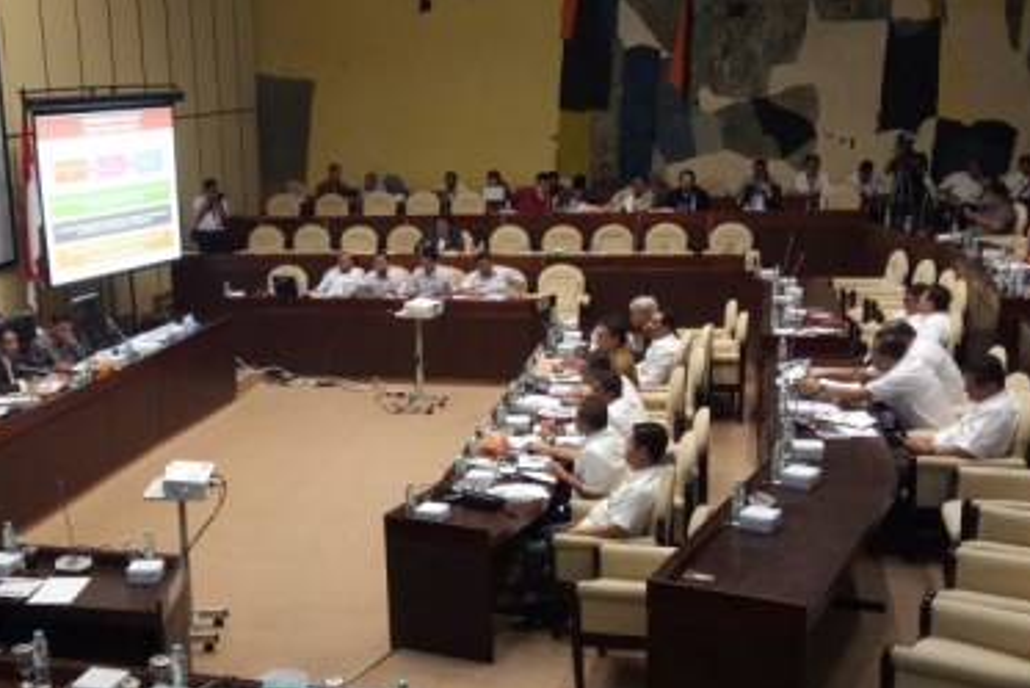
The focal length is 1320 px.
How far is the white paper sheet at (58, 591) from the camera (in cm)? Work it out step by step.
Endpoints: (26, 601), (90, 577)
True span ≈ 28.0 cm
Span in pixels = √((90 − 26)² + (601 − 577)²) = 68 px
Depth = focal length × true span ÷ span in pixels = 1320 × 28.0 ÷ 68 = 543.5 cm
